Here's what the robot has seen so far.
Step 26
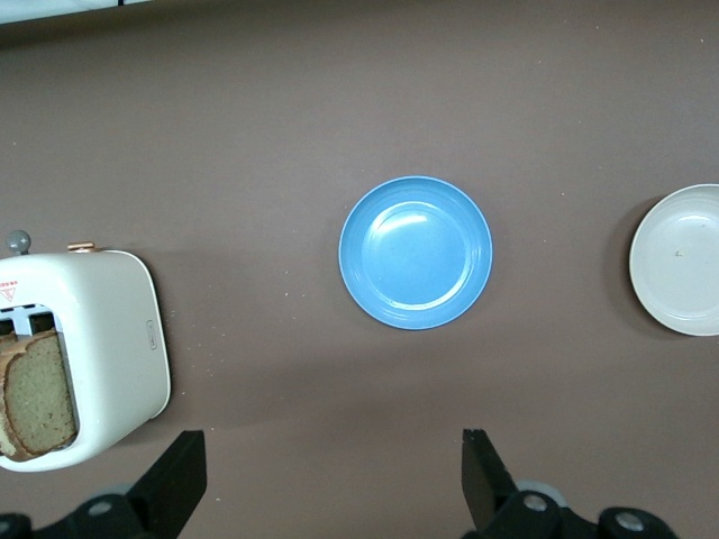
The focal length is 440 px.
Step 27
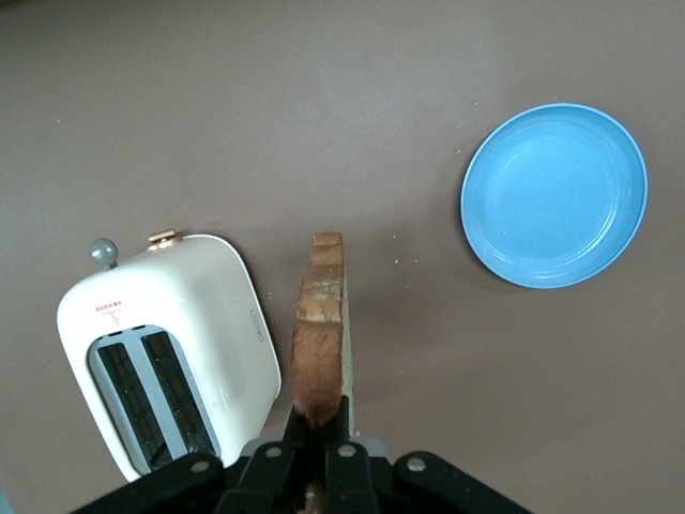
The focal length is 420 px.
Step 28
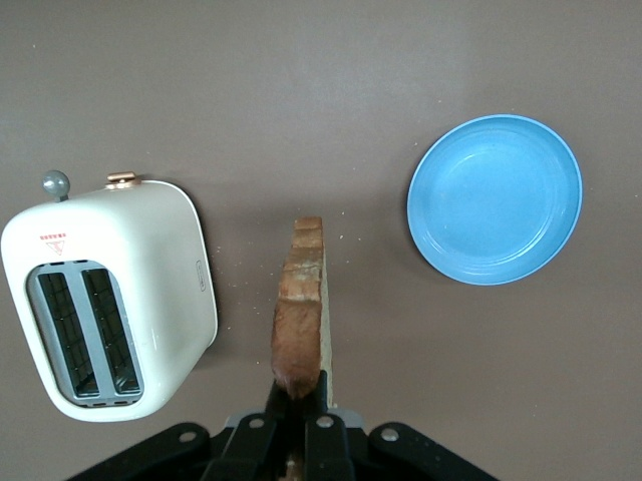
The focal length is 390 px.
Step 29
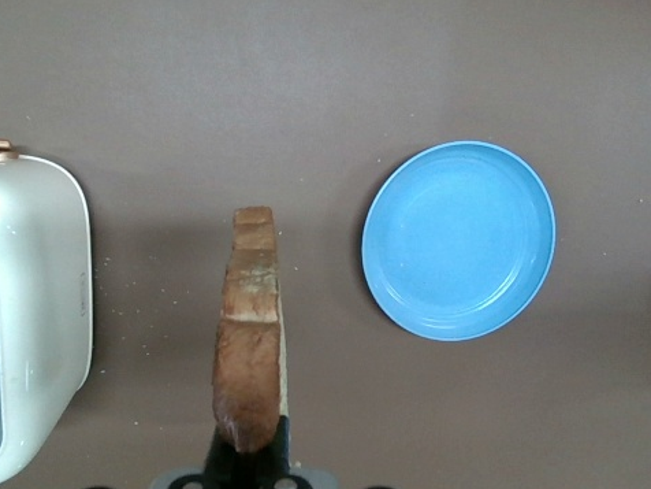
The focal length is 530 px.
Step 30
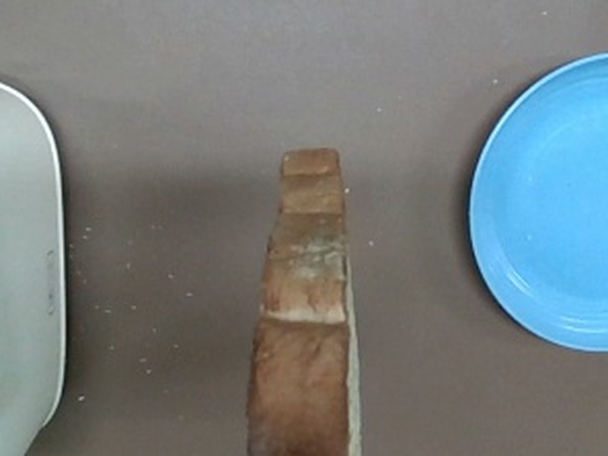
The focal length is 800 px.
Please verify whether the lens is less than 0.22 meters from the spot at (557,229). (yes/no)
No.

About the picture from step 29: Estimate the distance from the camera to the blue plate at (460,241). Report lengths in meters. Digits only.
0.546

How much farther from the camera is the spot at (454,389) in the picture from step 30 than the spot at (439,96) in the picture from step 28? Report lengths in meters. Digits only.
0.108

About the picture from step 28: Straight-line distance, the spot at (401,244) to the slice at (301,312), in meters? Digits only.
0.366

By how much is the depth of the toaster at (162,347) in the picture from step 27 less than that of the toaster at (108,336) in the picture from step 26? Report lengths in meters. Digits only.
0.086

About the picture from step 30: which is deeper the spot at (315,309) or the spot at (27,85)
spot at (27,85)

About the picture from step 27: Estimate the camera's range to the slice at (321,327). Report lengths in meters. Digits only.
0.143

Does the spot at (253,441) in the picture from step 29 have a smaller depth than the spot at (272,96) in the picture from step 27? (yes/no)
Yes.

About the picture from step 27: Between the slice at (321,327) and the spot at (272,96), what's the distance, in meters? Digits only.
0.383

